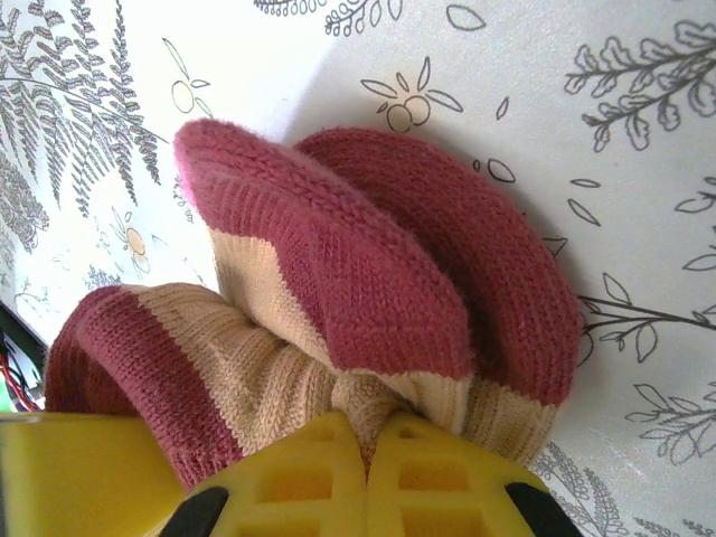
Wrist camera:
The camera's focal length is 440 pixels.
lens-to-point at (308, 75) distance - 9cm
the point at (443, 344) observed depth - 7cm
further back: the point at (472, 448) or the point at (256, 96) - the point at (256, 96)
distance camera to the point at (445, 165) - 7cm
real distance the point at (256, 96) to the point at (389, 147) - 4cm
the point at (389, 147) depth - 7cm
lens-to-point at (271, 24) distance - 9cm
